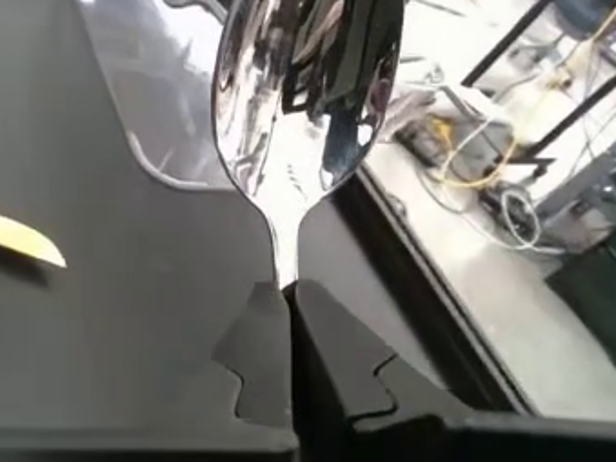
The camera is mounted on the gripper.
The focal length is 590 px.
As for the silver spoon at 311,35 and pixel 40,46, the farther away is pixel 40,46.
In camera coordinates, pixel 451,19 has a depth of 3.79 m.
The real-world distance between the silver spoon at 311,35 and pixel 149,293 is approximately 0.19 m.
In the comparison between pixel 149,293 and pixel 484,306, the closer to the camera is pixel 149,293.
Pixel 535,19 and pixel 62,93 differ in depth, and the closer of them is pixel 62,93.
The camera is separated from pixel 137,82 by 0.37 m.
